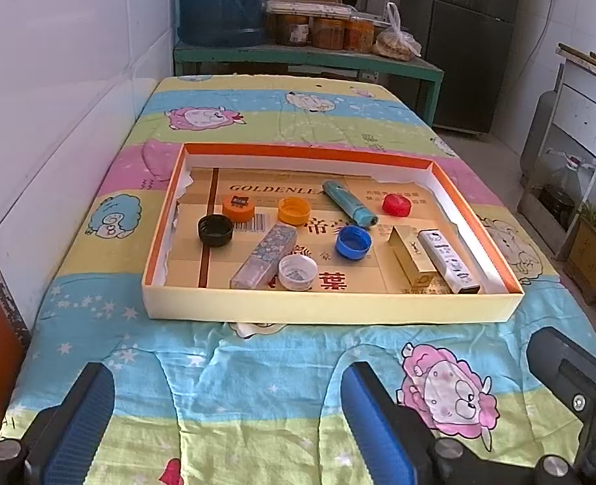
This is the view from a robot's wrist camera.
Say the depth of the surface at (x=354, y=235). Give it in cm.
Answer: Close to 35.5 cm.
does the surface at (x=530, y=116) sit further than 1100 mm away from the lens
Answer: Yes
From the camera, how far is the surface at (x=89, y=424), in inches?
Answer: Around 3.2 in.
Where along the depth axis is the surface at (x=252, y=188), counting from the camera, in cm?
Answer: I'd estimate 41.7 cm.
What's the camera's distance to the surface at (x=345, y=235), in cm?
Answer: The surface at (x=345, y=235) sits about 35.3 cm away.
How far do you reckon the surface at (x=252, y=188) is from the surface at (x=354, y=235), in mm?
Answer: Roughly 126 mm in a straight line.
